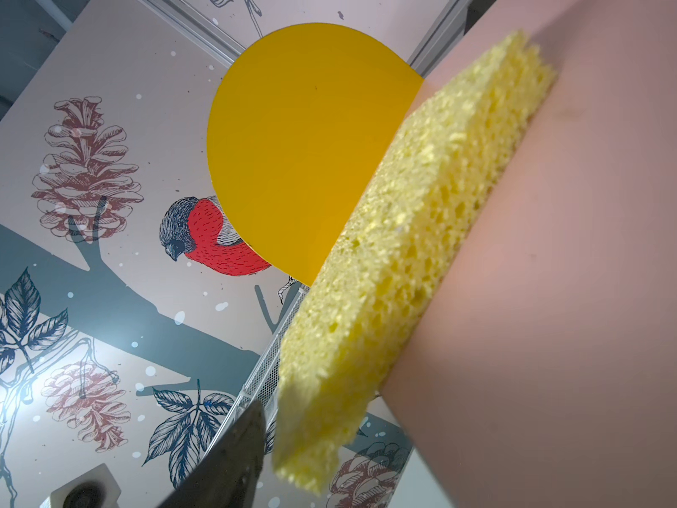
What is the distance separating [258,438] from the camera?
87 mm

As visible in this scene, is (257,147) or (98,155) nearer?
(257,147)

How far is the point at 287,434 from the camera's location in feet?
0.25

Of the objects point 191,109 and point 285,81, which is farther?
point 191,109

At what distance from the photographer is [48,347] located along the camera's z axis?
546mm

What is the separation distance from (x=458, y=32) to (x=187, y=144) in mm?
524

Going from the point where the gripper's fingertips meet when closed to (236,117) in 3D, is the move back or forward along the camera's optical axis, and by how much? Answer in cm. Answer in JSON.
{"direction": "forward", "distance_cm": 12.7}

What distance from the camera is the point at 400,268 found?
0.07 meters

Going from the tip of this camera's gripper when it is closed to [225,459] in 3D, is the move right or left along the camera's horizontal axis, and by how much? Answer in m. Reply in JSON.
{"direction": "left", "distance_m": 0.033}

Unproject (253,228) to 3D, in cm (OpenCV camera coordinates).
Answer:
(-6.4, -1.9, 22.6)

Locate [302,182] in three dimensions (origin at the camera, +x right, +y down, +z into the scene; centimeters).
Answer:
(-2.8, -5.4, 23.2)

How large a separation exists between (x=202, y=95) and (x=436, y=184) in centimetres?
64.7

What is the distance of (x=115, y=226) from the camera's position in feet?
1.84

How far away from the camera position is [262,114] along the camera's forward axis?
0.23 m

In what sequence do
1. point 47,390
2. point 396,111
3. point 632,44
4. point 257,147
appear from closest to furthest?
point 632,44
point 257,147
point 396,111
point 47,390

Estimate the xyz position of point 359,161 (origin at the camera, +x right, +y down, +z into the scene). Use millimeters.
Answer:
(19, -73, 241)

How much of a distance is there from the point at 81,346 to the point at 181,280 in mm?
194

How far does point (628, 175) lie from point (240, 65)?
0.25 m

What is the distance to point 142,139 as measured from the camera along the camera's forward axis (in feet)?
1.85

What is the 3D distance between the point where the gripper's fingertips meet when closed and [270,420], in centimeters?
49.1

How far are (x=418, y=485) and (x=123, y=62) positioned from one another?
933mm

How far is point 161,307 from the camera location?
0.58 meters

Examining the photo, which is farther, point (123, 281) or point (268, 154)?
point (123, 281)

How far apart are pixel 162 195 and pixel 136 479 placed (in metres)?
0.50

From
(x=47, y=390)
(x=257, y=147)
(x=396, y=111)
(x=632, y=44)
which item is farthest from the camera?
(x=47, y=390)

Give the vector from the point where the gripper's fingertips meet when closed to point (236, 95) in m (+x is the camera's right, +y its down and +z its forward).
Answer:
(-0.083, -0.161, 0.126)

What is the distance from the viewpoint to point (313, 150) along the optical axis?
23.3 cm
